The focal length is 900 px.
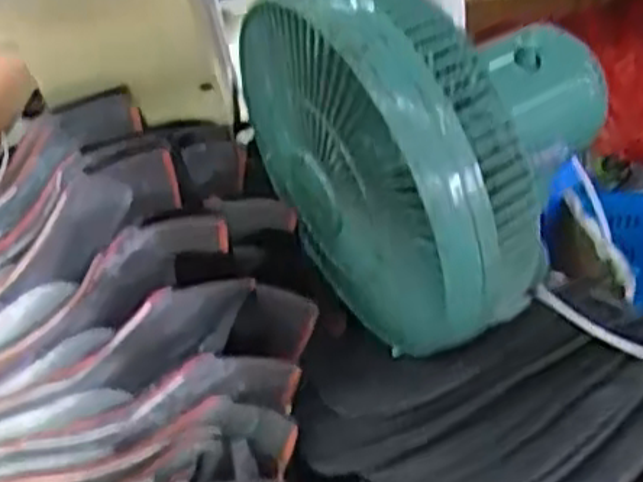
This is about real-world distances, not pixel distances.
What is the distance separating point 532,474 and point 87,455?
252mm

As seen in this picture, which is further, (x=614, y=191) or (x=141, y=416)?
(x=614, y=191)

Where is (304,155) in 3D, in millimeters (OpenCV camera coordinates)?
(-10, -50, 526)

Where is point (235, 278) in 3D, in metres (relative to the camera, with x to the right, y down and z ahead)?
(-0.055, 0.024, 0.574)

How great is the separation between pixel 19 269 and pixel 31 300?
0.113 ft

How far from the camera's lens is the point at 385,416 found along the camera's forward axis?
50.2cm

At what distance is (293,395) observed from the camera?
0.564 m

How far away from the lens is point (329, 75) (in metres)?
0.485

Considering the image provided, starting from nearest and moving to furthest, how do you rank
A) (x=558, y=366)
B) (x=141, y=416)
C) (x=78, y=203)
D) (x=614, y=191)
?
(x=558, y=366) < (x=141, y=416) < (x=78, y=203) < (x=614, y=191)

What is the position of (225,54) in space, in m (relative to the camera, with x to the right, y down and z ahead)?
(-0.093, -0.181, 0.867)

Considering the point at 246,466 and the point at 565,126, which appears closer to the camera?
the point at 246,466

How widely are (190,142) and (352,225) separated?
0.701ft

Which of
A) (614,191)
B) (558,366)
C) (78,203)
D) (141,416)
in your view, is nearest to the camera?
(558,366)

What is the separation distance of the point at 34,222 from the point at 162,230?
3.70 inches

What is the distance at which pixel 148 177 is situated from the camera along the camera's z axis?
1.932 ft

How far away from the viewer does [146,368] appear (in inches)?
22.19

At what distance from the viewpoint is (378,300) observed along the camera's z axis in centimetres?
56.9

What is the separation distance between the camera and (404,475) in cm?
47.4

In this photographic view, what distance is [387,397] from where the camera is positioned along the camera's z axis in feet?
1.684

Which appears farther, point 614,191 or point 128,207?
point 614,191

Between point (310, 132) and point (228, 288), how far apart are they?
12.2 cm

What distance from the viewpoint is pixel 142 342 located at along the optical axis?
0.562 metres

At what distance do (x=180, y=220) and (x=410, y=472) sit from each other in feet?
0.672
